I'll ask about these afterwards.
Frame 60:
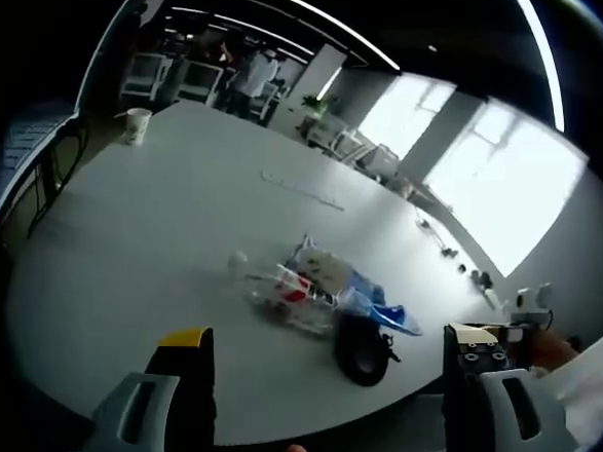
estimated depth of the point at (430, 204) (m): 2.40
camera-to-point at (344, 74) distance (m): 4.96
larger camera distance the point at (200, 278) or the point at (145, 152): point at (145, 152)
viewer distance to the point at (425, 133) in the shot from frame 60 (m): 2.88
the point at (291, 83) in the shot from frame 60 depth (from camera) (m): 4.78
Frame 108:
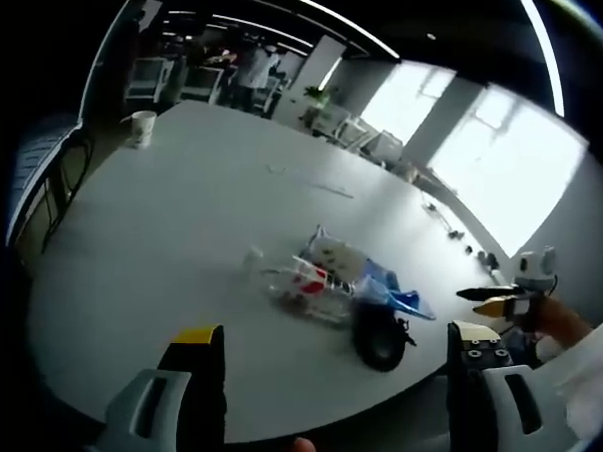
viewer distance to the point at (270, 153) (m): 0.68
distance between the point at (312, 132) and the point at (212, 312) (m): 3.41
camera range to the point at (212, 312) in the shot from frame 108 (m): 0.23
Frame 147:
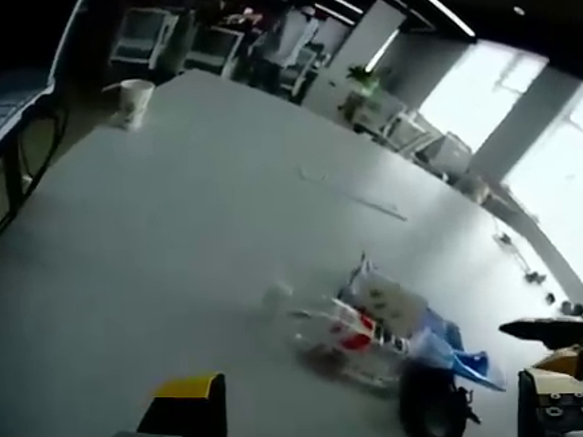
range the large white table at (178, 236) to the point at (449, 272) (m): 0.56
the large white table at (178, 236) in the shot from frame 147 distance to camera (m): 0.33
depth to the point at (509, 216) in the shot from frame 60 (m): 1.55
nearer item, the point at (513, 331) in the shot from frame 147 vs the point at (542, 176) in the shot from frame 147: point at (513, 331) in the shot from frame 147
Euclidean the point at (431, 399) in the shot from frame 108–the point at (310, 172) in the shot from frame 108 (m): 0.71
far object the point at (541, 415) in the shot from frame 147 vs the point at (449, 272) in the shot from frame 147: point at (449, 272) in the shot from frame 147
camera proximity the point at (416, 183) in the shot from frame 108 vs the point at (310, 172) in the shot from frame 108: point at (310, 172) in the shot from frame 108
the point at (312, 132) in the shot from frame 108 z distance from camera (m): 3.22
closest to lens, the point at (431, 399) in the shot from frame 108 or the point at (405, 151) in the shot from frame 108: point at (431, 399) in the shot from frame 108
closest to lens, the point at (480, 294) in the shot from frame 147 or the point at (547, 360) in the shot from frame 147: point at (547, 360) in the shot from frame 147
